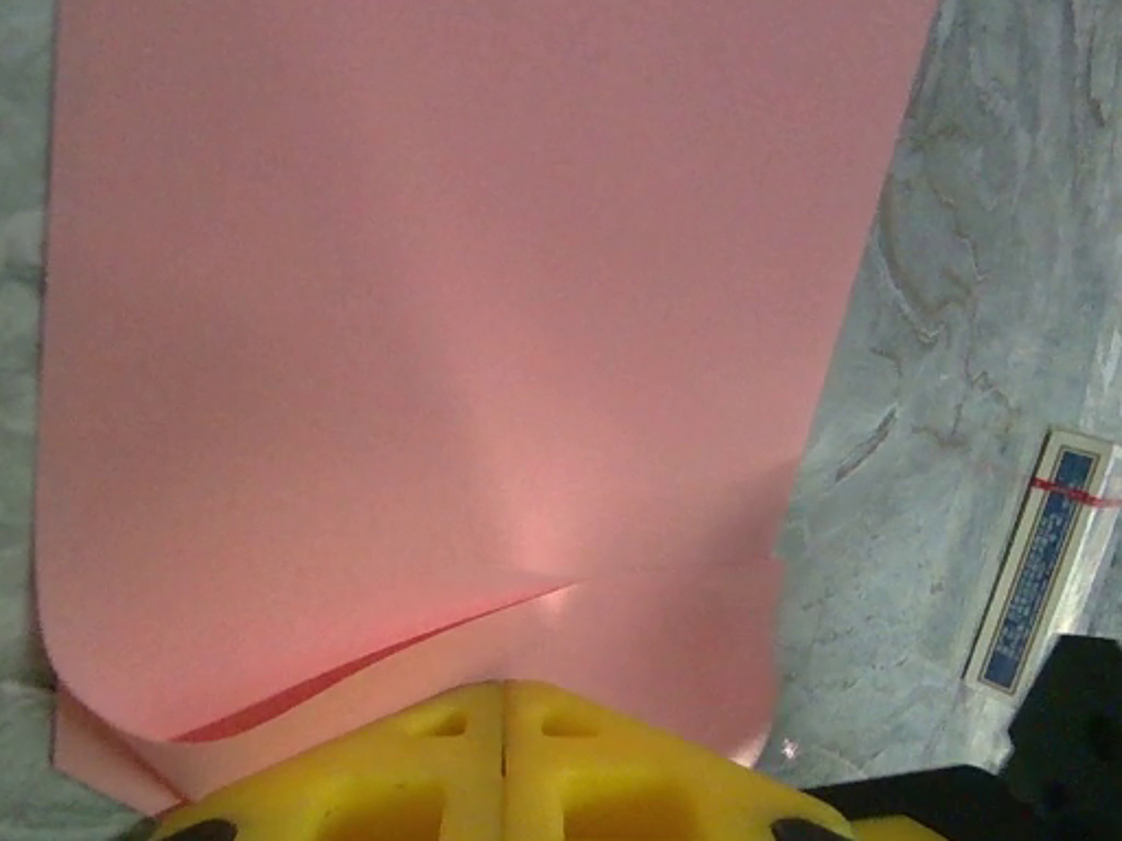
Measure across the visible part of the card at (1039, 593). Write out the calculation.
Actual size ≈ 8.8 cm
Edge pixels: (1003, 694), (1096, 437)
Apparent size = √((1096 - 1003)² + (694 - 437)²) = 273 px
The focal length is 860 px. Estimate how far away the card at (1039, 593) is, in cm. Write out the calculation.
Depth = focal length · actual size / apparent size = 860 · 8.8 / 273 = 27.7 cm
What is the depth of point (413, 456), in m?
0.074
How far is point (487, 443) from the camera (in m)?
0.081
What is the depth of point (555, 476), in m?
0.089
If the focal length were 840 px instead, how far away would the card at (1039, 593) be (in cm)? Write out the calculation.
Depth = focal length · actual size / apparent size = 840 · 8.8 / 273 = 27.1 cm
